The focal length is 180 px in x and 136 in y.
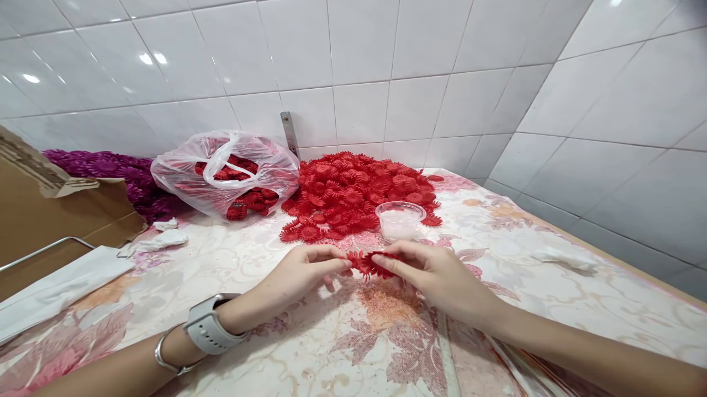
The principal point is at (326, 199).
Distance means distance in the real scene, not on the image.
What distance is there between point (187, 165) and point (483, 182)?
0.91 meters

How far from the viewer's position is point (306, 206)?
377 millimetres

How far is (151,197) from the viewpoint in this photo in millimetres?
424

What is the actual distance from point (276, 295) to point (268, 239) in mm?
175

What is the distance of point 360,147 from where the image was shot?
1.892ft

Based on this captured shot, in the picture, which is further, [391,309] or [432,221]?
[432,221]

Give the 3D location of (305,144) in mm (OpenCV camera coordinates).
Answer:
(-68, -239, 576)

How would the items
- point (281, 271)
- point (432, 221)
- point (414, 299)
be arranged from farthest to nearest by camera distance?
point (432, 221) > point (414, 299) > point (281, 271)

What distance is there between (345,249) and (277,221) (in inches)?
6.56

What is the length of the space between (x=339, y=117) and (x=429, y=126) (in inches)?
10.89

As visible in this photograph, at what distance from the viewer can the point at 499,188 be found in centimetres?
59.3

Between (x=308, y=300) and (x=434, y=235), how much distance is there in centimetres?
23.3

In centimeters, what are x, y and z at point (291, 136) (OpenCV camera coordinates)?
(-11.2, -26.8, 55.8)

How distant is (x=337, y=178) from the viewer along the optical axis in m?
0.39

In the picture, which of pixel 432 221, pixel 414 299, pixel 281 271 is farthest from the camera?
pixel 432 221

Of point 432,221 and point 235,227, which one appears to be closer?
point 432,221

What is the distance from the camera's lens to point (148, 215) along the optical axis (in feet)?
1.31

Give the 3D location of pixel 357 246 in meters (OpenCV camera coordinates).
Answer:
(0.051, 0.102, 0.287)

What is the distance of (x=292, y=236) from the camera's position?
12.47 inches

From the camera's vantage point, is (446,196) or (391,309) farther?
(446,196)

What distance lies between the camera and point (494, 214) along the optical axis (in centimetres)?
33.4

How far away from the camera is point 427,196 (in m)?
0.37

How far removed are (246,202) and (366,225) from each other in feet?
0.91
